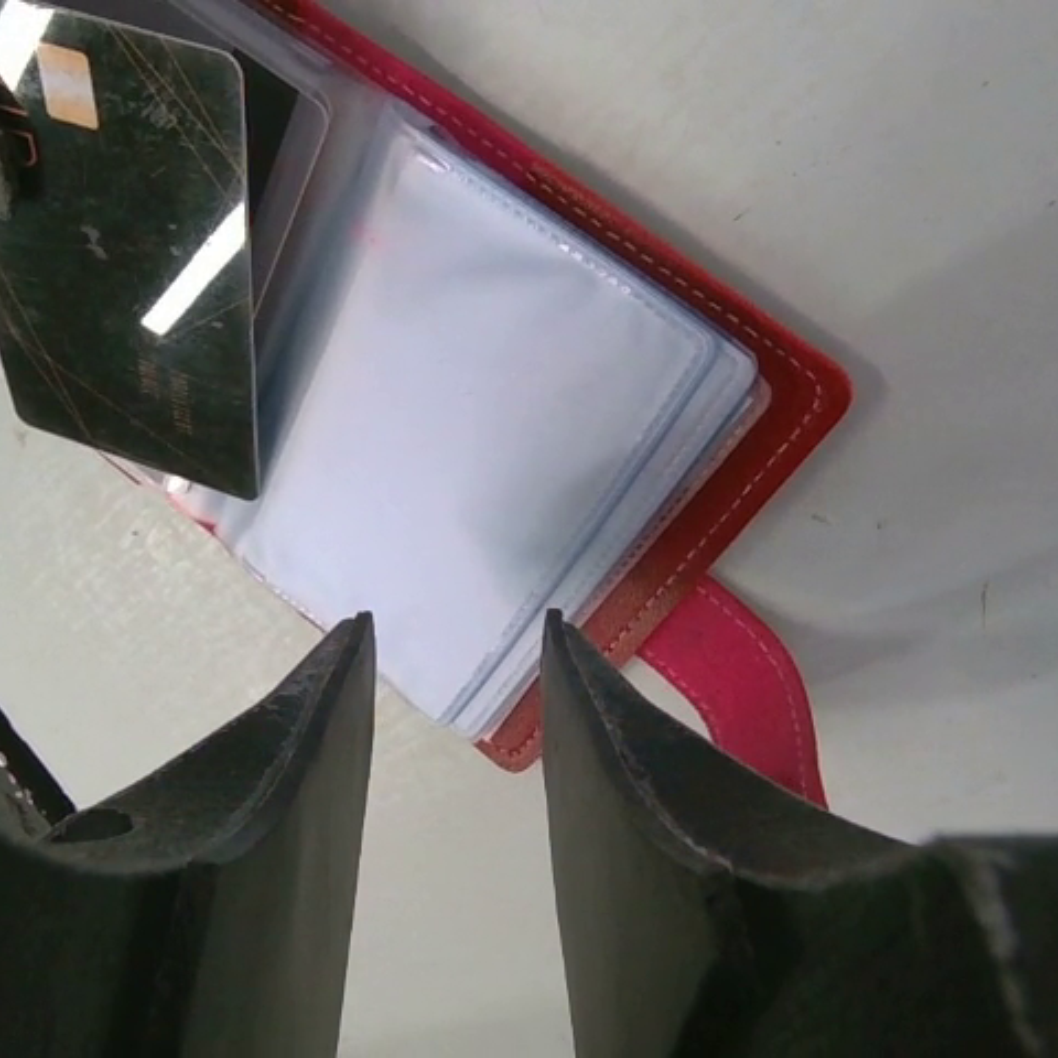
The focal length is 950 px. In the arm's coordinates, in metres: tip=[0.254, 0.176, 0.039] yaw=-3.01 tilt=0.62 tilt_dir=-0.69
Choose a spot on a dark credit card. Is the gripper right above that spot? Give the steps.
Dark credit card: pixel (126, 245)
Going straight down, the gripper lands at: (499, 586)
Gap right in the picture: about -0.058 m
Gap up in the picture: about 0.055 m
Picture right, in the arm's axes = (cos(yaw), sin(yaw)) = (cos(-3.01), sin(-3.01)) = (-0.991, -0.131)
Picture up, in the arm's axes = (-sin(yaw), cos(yaw)) = (0.131, -0.991)
Move = gap right * picture right + gap up * picture up = -0.058 * (-0.991, -0.131) + 0.055 * (0.131, -0.991) = (0.065, -0.047) m
Target = tip + move = (0.254, 0.176) + (0.065, -0.047) = (0.319, 0.129) m
Length of the move = sqrt(0.065^2 + (-0.047)^2) = 0.080 m
Lined up (within 0.02 m)? 0.080 >= 0.02, so no
